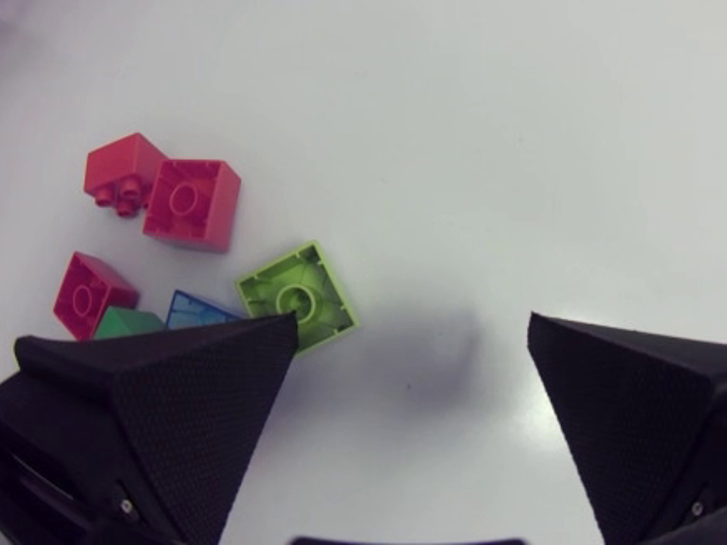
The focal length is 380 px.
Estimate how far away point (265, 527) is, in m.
0.109
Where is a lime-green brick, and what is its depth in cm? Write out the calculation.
Pixel: (293, 286)
Opposite edges: (274, 261), (317, 344)
Size in pixels = √((317 - 274)² + (344 - 261)²) = 93 px
Actual size ≈ 3.1 cm
Distance = focal length × actual size / size in pixels = 380 × 3.1 / 93 = 12.7 cm
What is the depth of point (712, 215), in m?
0.158
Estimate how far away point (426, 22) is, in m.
0.177
